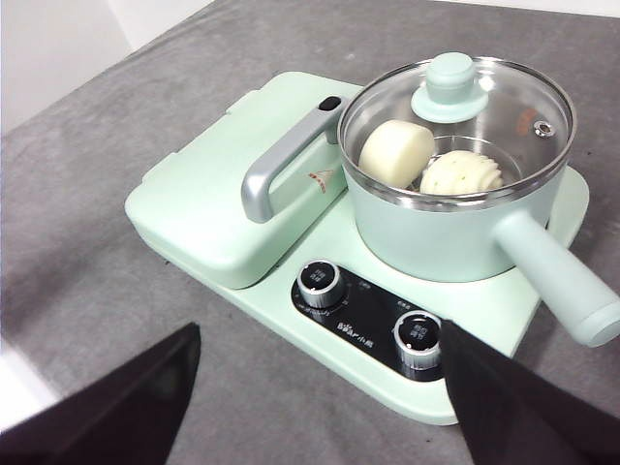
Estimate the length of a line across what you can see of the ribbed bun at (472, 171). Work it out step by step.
True size: about 5.3 cm
Opposite edges: (424, 174), (501, 170)
Apparent size = sqrt((501 - 424)^2 + (174 - 170)^2) = 77 px
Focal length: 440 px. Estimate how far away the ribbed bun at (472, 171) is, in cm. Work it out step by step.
Depth = focal length * true size / apparent size = 440 * 5.3 / 77 = 30.3 cm
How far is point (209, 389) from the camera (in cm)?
36.6
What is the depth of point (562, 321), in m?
0.24
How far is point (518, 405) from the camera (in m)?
0.08
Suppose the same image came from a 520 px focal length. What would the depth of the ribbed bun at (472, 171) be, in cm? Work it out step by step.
Depth = focal length * true size / apparent size = 520 * 5.3 / 77 = 35.8 cm
